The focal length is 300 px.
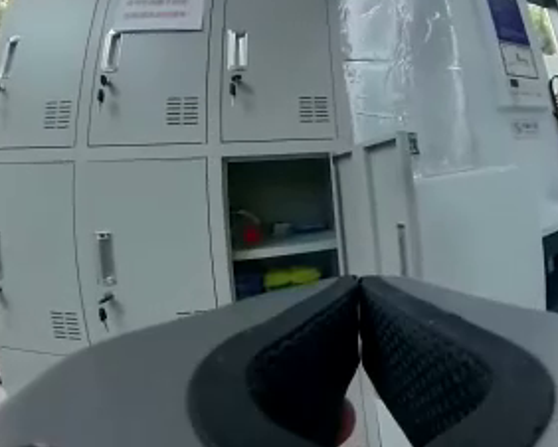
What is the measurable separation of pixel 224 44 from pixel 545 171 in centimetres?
179.5

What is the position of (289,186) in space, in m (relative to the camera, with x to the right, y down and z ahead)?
(0.034, -0.121, 1.011)

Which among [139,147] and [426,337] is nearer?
[426,337]

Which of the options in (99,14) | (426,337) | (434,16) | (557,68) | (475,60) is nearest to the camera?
(426,337)

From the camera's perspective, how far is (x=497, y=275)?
25.92 inches

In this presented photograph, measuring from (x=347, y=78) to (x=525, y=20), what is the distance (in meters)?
1.69

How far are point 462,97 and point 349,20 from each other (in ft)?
1.40

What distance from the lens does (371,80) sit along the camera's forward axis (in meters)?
0.70

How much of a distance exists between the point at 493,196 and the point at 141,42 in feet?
3.06

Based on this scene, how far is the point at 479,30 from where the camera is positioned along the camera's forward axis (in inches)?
45.11

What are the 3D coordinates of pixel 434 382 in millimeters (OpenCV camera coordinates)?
(39, 46, 75)

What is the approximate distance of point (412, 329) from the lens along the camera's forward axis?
0.273 ft

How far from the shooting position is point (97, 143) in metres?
0.60

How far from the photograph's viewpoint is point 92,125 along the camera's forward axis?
1.943ft

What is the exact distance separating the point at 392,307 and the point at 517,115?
1.78 metres

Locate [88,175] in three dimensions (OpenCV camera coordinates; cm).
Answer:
(-40.1, -7.9, 60.1)

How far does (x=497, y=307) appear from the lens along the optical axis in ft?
0.26

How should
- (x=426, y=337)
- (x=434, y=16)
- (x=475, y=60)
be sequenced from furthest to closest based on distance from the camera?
1. (x=475, y=60)
2. (x=434, y=16)
3. (x=426, y=337)

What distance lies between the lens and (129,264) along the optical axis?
62.7cm

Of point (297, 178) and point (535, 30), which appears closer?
point (297, 178)

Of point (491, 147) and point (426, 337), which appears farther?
point (491, 147)

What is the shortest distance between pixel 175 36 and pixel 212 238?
0.45m

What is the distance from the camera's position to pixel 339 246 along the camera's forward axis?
67.6 centimetres
